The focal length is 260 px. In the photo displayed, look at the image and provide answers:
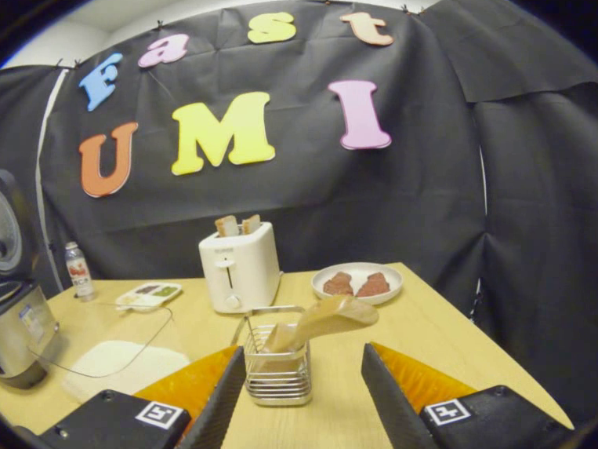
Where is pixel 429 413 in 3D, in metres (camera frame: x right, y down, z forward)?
(0.047, 0.074, 0.055)

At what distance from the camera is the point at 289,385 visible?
21.6 centimetres

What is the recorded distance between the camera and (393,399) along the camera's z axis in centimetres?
7.7

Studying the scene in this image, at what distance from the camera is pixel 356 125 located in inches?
28.85

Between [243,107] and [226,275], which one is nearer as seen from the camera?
[226,275]

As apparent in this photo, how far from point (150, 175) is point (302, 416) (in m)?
0.886

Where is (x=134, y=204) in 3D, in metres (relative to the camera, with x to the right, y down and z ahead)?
(-0.588, -0.098, 0.763)

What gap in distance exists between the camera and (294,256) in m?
0.779

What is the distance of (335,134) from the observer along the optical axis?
74.3 cm

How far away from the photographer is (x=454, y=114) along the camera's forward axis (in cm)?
71.9

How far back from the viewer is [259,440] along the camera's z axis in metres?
0.157

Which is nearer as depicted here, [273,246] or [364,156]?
[273,246]

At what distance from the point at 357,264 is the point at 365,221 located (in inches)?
7.77

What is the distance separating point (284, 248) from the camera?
0.777m

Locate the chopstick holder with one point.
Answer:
[280,367]

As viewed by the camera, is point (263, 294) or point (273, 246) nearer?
point (263, 294)

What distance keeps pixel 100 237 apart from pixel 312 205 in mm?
826

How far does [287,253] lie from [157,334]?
0.479 metres

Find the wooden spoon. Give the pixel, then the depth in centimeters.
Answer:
(321, 321), 18.8 centimeters
